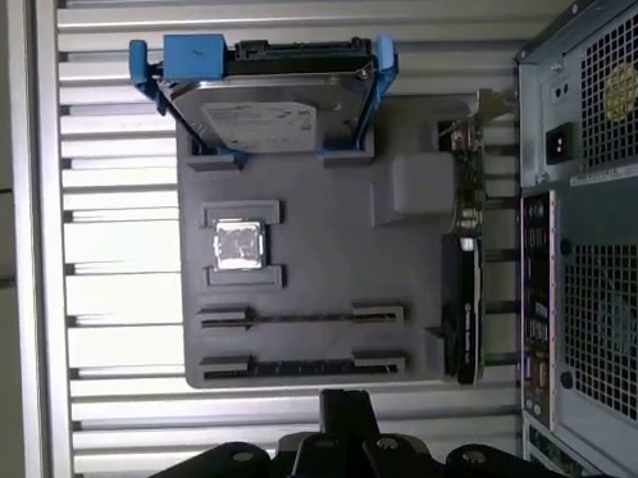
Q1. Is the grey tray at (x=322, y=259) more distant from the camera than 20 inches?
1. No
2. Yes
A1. 1.

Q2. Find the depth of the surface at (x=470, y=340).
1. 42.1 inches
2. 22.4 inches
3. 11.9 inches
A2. 3.

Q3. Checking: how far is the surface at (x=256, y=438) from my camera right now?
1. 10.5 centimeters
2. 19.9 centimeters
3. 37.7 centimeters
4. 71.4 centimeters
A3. 3.

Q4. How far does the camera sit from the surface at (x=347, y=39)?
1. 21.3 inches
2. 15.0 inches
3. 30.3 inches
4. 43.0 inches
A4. 2.

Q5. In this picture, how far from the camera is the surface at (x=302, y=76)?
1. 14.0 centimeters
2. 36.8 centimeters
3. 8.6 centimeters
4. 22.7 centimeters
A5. 4.

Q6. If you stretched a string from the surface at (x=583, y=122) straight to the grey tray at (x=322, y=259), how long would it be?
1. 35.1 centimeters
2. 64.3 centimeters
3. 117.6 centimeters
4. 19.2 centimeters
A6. 4.

